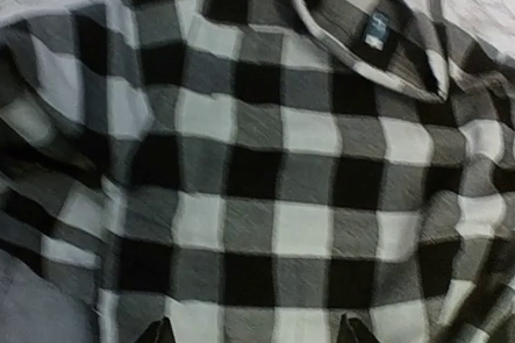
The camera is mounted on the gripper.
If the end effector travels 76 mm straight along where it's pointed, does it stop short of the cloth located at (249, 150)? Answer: Yes.
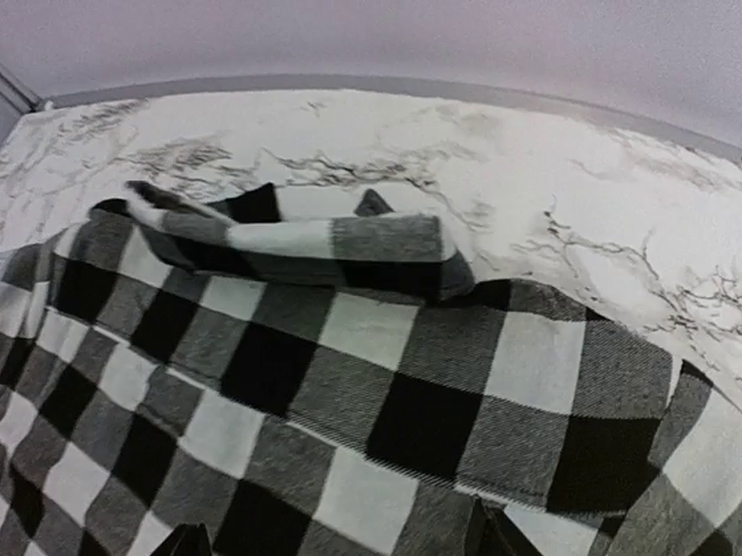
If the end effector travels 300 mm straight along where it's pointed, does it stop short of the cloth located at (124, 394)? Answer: No.
